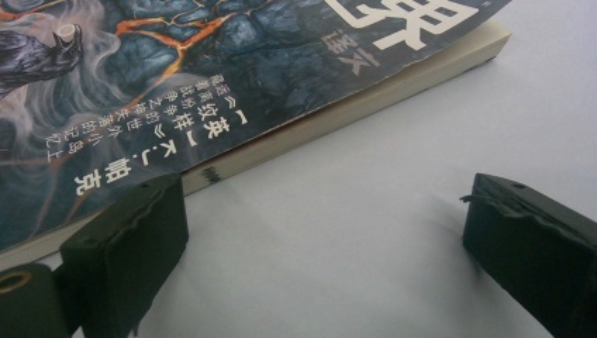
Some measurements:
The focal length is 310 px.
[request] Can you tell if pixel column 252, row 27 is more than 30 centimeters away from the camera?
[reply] No
